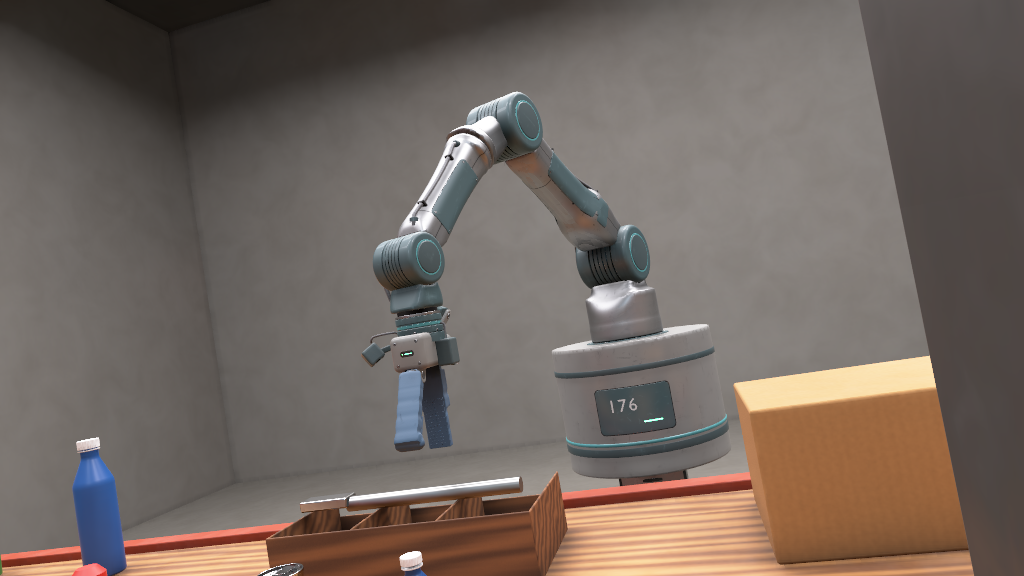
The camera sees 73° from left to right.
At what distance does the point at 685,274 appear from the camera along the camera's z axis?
5.983 m

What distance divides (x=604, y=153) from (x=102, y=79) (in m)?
4.590

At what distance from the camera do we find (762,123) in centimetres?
584.2

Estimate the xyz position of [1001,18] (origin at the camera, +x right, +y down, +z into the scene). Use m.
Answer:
(0.104, -0.057, 0.147)

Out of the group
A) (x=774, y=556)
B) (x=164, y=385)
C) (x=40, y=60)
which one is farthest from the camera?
(x=164, y=385)

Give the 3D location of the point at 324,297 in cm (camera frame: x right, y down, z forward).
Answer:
(-184.7, 9.4, 680.2)

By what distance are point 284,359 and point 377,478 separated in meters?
1.712

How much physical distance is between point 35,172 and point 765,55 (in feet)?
19.653

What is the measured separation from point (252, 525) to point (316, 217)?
3024 millimetres

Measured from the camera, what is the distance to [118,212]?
616.2 centimetres

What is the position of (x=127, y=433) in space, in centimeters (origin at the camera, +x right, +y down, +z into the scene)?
(-324.3, 122.7, 582.4)

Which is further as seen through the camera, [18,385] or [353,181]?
[353,181]

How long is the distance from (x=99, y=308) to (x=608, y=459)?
5731mm

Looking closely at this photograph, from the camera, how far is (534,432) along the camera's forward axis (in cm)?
628.9

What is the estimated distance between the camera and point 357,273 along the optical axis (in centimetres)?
672.0

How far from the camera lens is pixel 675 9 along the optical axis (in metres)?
6.021

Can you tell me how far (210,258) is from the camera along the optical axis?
7115mm

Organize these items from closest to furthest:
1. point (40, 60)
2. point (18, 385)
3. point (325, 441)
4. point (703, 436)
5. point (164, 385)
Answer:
point (703, 436)
point (18, 385)
point (40, 60)
point (164, 385)
point (325, 441)

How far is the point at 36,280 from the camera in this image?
5.255 metres

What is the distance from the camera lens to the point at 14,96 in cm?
535.4

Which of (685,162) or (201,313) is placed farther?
(201,313)

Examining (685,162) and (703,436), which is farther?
(685,162)

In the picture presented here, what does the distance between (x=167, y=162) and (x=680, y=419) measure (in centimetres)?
688.8
